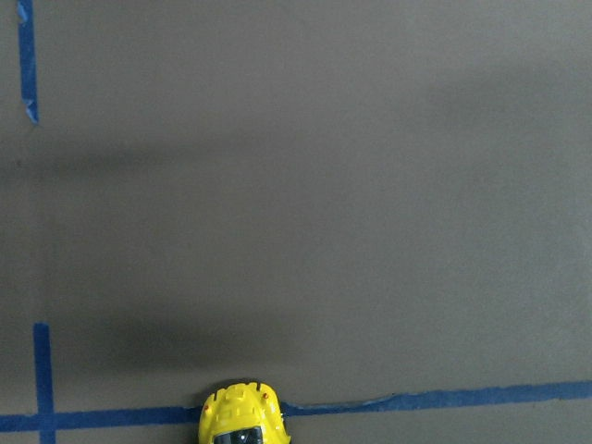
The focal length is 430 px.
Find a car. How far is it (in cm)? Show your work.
Position in the image: (241, 413)
Opposite edges: (201, 413), (280, 413)
Size in the image = 280 - 201 = 79 px
Actual size: about 4.3 cm
Distance from the camera = focal length * actual size / size in the image = 430 * 4.3 / 79 = 23.4 cm
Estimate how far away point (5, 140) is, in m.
0.26
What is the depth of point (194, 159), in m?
0.26
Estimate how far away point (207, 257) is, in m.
0.25
